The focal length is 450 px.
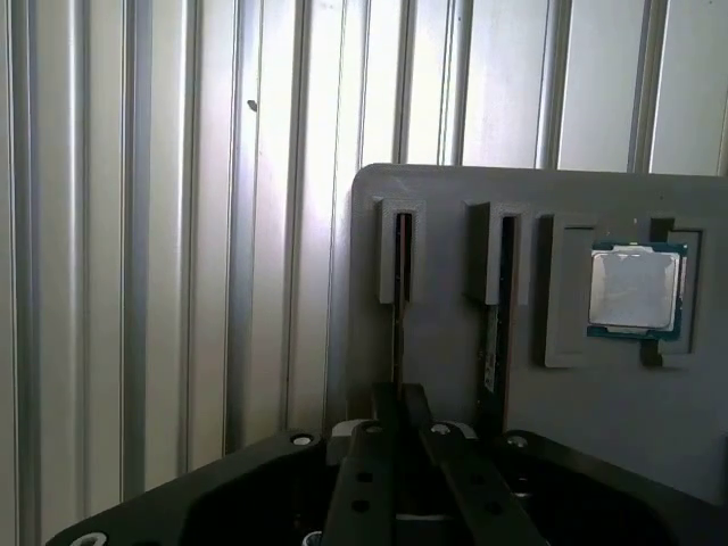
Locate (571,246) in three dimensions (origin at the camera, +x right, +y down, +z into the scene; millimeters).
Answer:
(77, -12, 166)

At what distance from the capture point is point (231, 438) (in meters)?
0.182

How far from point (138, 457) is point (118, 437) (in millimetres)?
11

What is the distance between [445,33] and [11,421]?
0.745 ft

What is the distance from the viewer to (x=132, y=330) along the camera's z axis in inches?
6.90

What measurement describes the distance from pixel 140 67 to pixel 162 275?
78 mm

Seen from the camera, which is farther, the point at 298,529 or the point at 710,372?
the point at 710,372

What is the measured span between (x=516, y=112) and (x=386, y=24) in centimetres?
6.0

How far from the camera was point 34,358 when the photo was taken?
0.174 metres

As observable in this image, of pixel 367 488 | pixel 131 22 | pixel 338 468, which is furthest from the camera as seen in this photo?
pixel 131 22

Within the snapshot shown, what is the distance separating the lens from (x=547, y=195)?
16.9 centimetres

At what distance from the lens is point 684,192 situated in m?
0.173

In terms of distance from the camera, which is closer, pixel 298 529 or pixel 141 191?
pixel 298 529

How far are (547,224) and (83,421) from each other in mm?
197

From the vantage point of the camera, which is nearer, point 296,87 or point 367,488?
point 367,488

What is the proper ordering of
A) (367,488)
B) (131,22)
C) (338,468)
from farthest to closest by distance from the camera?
(131,22)
(338,468)
(367,488)

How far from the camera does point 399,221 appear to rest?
15.6 cm

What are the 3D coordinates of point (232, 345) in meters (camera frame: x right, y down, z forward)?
(-0.052, 0.026, 0.178)

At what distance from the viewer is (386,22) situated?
6.65 inches

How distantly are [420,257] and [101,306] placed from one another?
4.89 inches

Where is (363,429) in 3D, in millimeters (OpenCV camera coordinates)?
(0, 42, 124)

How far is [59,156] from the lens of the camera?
168 mm

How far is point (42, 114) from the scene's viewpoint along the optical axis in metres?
0.166
